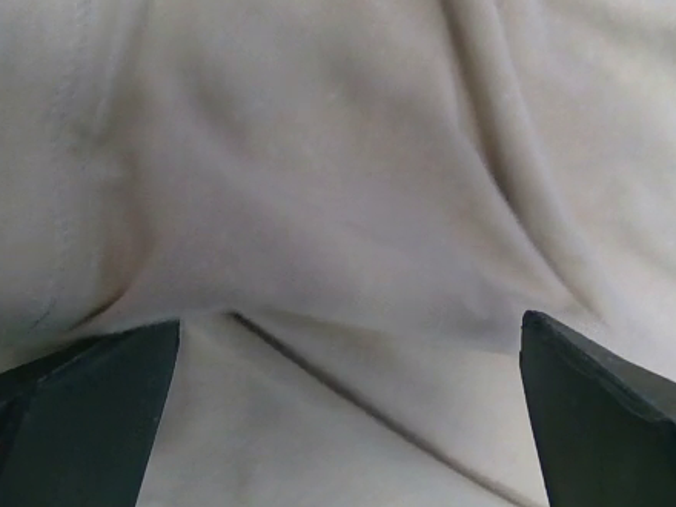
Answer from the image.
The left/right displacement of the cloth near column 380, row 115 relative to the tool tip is 0.008 m to the right.
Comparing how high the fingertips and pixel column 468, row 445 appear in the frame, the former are higher.
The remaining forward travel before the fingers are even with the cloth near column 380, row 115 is 0.045 m.
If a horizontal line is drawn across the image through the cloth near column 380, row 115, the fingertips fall below it.
